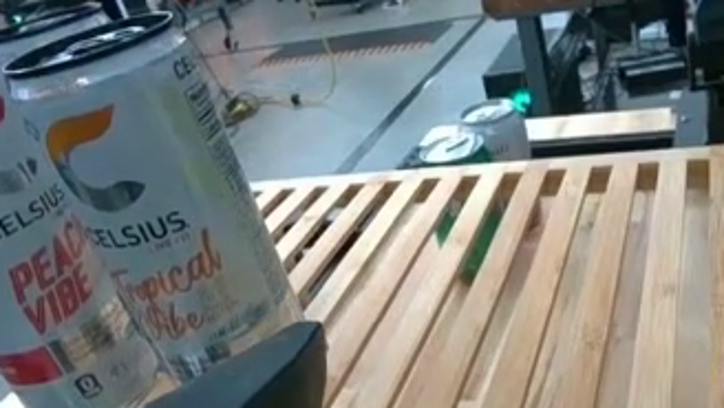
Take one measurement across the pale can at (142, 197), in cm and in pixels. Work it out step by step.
True size: about 5.2 cm
Endpoints: (89, 228), (229, 148)
Size in the image = sqrt((229 - 89)^2 + (228 - 148)^2) = 161 px
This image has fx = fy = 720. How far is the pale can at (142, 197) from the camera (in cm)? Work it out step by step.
Depth = focal length * true size / size in the image = 720 * 5.2 / 161 = 23.3 cm
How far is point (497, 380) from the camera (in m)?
0.28
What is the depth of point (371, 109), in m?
3.64
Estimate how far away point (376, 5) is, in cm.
547.2
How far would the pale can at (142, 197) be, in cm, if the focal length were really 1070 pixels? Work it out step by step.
Depth = focal length * true size / size in the image = 1070 * 5.2 / 161 = 34.6 cm
